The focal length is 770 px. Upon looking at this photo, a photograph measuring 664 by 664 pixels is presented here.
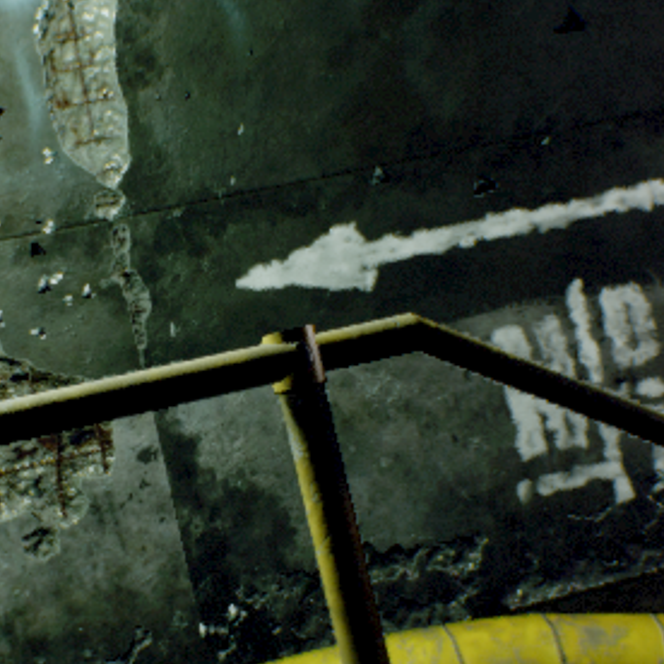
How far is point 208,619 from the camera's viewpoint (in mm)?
3937

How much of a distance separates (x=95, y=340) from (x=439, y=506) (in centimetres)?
208

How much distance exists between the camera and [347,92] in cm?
423

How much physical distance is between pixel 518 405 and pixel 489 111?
5.34 ft

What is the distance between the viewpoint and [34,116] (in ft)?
12.0

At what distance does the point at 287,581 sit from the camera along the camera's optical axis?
13.4 ft

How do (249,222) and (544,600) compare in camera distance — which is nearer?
(249,222)

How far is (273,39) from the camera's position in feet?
13.1

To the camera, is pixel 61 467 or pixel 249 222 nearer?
pixel 61 467

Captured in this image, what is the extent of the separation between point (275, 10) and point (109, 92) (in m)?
0.92

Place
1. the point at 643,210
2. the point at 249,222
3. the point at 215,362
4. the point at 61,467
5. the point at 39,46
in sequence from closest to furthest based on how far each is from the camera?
the point at 215,362, the point at 39,46, the point at 61,467, the point at 249,222, the point at 643,210

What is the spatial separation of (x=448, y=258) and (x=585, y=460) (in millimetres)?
1372

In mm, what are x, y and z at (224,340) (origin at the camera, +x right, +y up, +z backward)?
(-596, -50, -4111)

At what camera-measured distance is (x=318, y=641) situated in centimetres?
410

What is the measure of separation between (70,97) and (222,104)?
78cm

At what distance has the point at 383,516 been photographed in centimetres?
428

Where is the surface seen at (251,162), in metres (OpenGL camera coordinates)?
(-0.46, 0.89, -4.13)

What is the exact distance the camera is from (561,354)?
15.3 feet

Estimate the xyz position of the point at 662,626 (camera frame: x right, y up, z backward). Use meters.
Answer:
(1.51, -1.40, -3.94)

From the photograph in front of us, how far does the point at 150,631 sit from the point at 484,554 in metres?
1.87

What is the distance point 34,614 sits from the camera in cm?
364

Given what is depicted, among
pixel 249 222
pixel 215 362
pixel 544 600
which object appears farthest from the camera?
pixel 544 600

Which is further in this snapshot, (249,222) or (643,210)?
(643,210)
